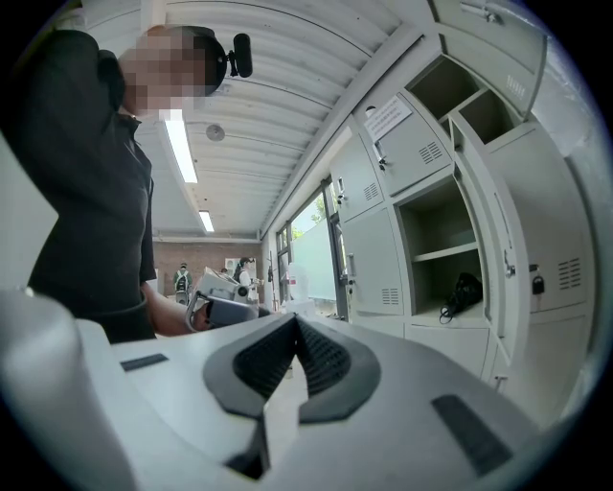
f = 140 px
From the camera's viewpoint, the farther of point column 399, row 240 and point column 253, row 199 is point column 253, row 199.
In this image, the depth of point column 378, row 158 is roughly 0.53 m.
Point column 304, row 210 is at a depth of 3.06 m.
The actual distance between point column 253, row 199 and point column 329, row 137 is close to 2.22 m.
From the viewpoint of this photo, point column 329, row 137 is 1.56 m away.
The camera sees point column 386, row 224 at a depth of 0.54 m.
